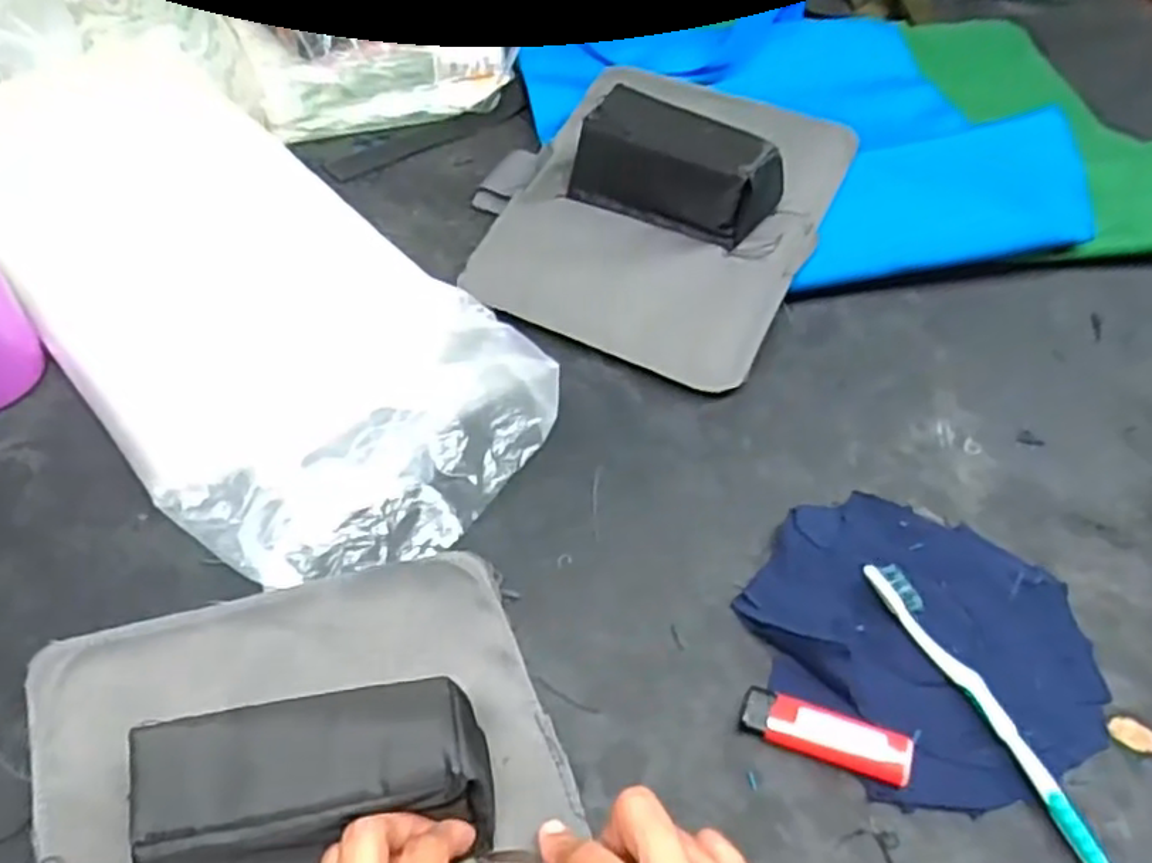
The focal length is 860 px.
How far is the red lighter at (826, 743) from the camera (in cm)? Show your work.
Edge pixels: (741, 707), (912, 765)
Physical span ≈ 8.9 cm
Span in pixels = √((912 - 741)² + (765 - 707)²) = 181 px
Distance from the camera = focal length · physical span / span in pixels = 860 · 8.9 / 181 = 42.3 cm
